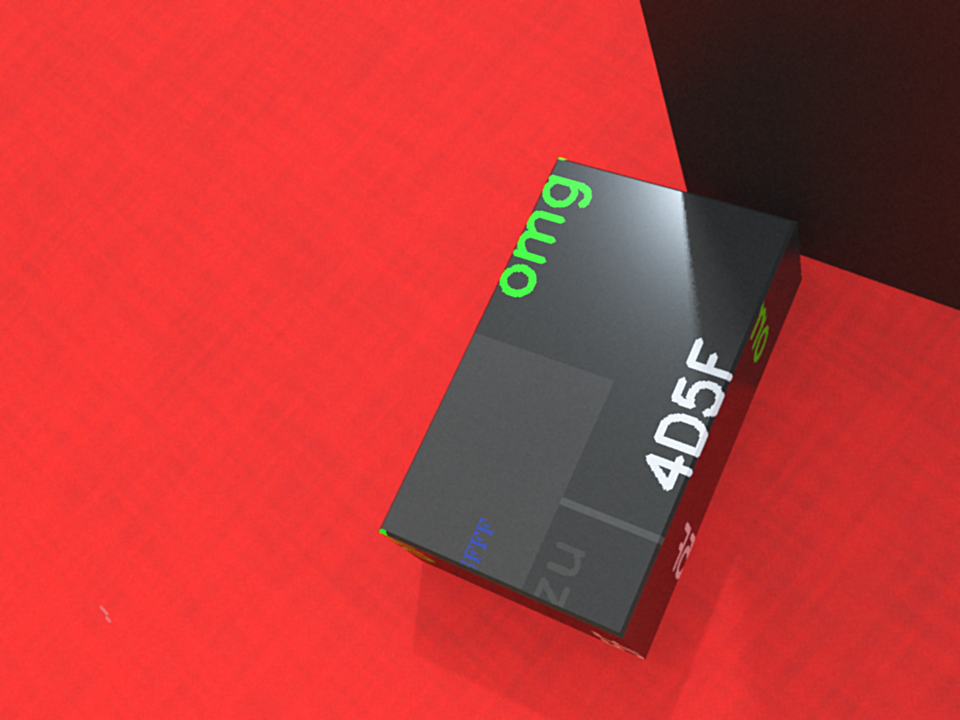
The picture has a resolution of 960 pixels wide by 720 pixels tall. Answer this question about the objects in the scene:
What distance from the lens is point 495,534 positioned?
0.800ft

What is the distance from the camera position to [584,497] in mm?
242

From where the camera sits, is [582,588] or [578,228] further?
[578,228]

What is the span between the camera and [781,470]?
0.263m

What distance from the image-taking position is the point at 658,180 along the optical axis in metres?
0.299

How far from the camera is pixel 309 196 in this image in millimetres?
327

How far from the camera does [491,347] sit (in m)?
0.260

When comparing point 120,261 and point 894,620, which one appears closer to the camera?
point 894,620

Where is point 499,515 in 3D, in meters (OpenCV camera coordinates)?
(0.004, 0.032, 0.245)

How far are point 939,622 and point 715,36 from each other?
0.415 feet

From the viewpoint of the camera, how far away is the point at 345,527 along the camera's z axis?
287 millimetres

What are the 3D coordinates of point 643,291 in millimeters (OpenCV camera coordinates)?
(35, -15, 255)

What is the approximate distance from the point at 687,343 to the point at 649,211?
0.033m

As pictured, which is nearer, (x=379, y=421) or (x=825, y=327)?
(x=825, y=327)

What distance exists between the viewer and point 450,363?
29.6cm

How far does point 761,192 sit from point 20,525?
0.207 meters

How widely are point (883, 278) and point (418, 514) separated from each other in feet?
0.387
